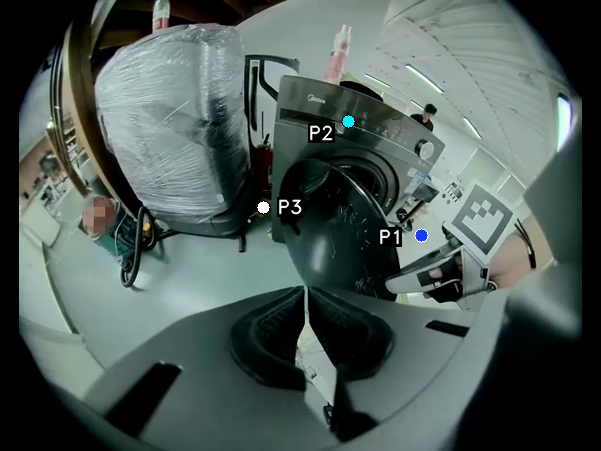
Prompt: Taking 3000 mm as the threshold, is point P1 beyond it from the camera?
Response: No.

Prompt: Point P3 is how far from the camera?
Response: Around 1027 mm.

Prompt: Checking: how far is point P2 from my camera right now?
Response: Around 305 mm.

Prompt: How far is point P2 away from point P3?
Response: Around 859 mm.

